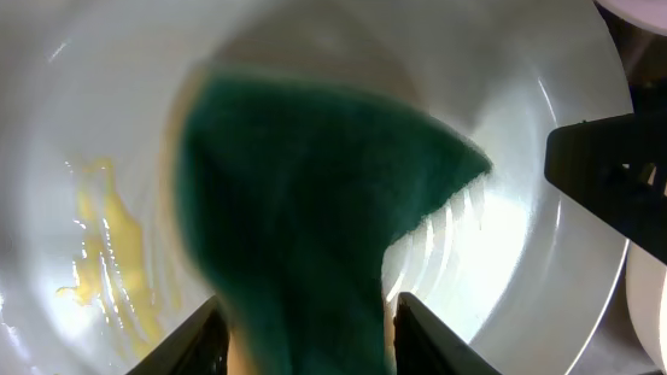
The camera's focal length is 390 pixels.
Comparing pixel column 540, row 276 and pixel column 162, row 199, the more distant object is pixel column 540, row 276.
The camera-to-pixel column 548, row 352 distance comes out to six inches.
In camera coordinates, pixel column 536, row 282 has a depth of six inches.
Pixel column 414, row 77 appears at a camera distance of four inches.
